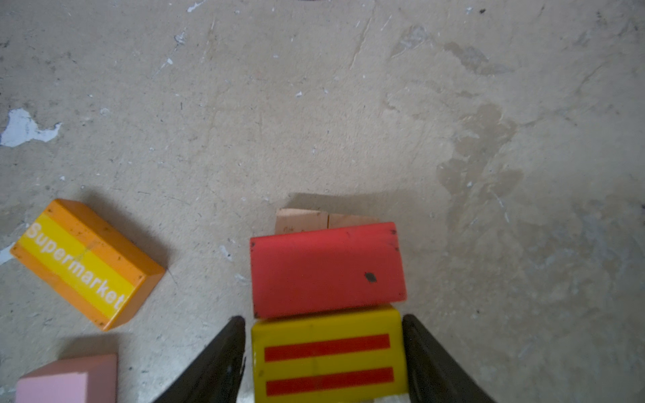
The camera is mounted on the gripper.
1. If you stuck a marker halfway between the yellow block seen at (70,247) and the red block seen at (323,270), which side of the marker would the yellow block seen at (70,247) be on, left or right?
left
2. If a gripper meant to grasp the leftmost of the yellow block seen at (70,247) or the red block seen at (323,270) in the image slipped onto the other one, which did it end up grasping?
the red block
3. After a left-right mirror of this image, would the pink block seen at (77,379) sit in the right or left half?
right
